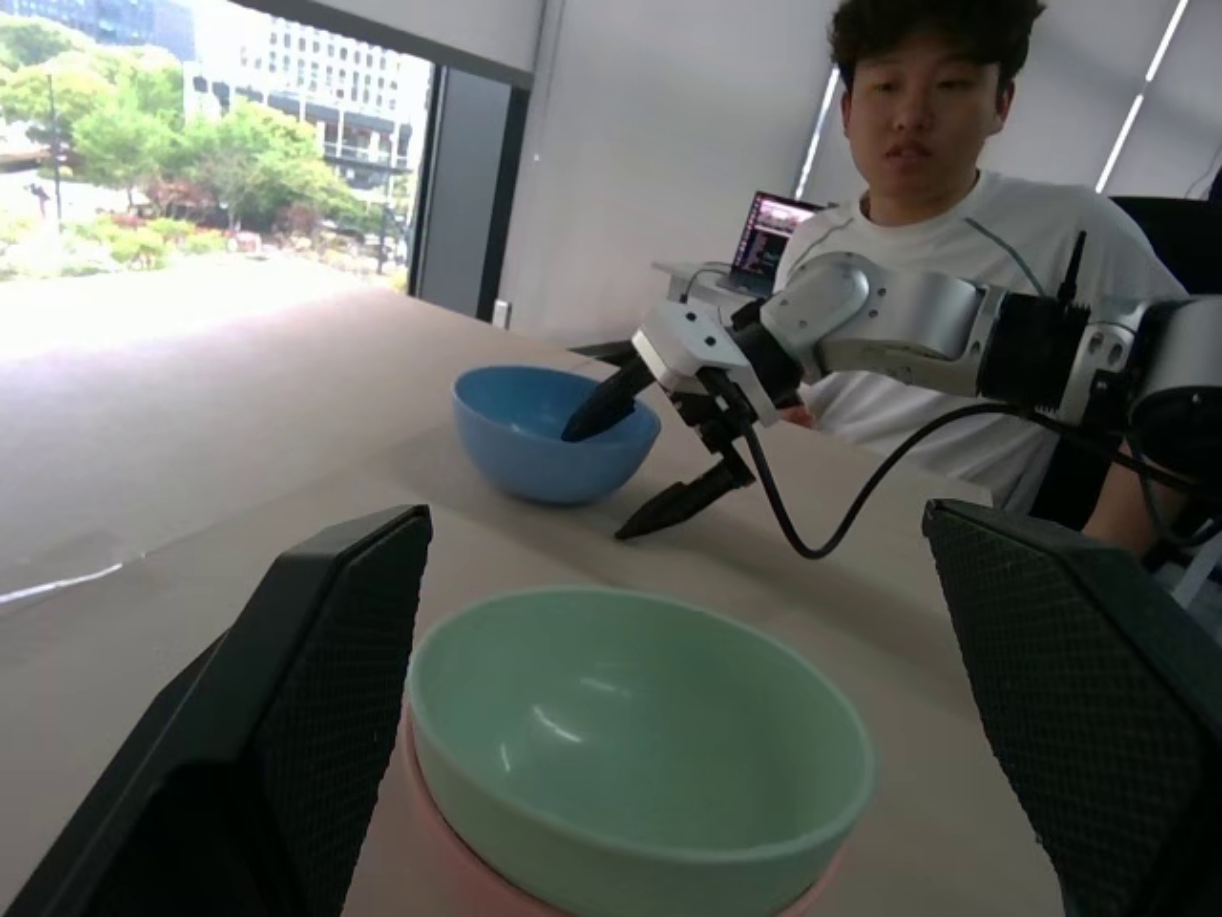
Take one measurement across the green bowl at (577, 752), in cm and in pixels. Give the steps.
Physical size ≈ 12.7 cm
Opposite edges: (417, 752), (871, 752)
Size in the image = 871 − 417 = 454 px
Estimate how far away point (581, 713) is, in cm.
27.5
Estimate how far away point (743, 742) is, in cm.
27.0
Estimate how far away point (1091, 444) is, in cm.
35.9
